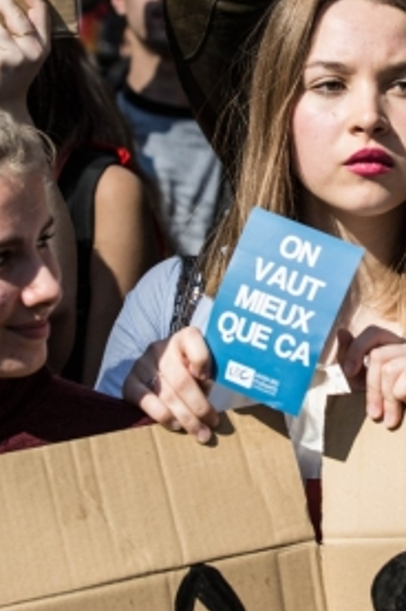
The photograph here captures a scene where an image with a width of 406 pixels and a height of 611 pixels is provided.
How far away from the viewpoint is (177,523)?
6.70ft

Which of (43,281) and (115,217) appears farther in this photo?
(115,217)

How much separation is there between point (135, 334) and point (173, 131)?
2233mm

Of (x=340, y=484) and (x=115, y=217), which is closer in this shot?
(x=340, y=484)

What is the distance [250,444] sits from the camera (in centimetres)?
209

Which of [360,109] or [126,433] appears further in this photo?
[360,109]

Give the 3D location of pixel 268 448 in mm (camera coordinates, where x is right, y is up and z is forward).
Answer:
(82, -179, 2095)

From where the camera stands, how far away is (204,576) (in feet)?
6.64

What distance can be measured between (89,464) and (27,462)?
75 millimetres

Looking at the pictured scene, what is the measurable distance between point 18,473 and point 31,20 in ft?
3.08

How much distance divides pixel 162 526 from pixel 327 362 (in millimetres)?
594

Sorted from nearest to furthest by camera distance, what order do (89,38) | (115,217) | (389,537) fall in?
(389,537) → (115,217) → (89,38)

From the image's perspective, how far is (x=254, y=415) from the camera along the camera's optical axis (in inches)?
82.9

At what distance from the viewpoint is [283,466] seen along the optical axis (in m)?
2.09

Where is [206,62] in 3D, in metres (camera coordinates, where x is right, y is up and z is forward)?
(0.01, 0.45, 3.05)

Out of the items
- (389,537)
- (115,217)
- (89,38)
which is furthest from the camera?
(89,38)

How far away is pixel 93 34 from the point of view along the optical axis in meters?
6.98

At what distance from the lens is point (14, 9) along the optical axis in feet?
8.79

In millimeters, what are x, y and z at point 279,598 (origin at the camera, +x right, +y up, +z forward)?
(93, -355, 2042)

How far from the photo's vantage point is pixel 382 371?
2067 mm

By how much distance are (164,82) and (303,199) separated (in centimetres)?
234

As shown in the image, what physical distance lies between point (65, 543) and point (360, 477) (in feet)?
1.21

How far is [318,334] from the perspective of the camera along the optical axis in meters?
1.97
